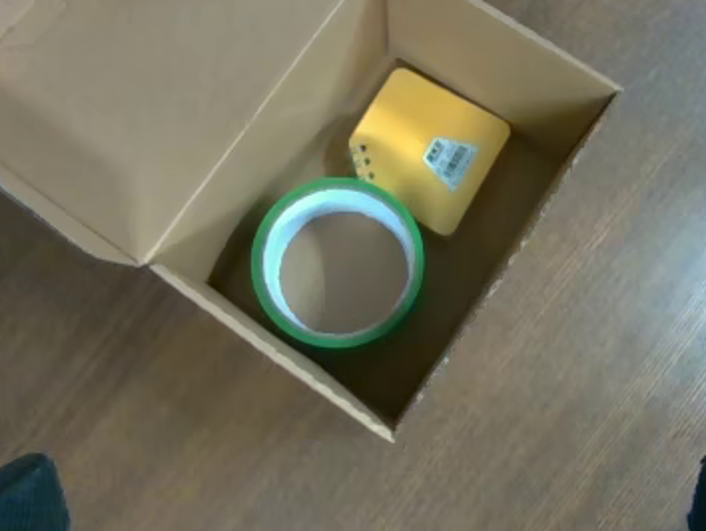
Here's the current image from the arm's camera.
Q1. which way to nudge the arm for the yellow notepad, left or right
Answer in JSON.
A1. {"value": "right"}

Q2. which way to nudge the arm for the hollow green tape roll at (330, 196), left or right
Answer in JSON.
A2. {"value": "left"}

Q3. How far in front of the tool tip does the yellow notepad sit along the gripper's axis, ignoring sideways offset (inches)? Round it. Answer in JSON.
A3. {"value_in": 12}

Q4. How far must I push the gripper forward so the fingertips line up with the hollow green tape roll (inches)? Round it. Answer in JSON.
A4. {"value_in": 10}

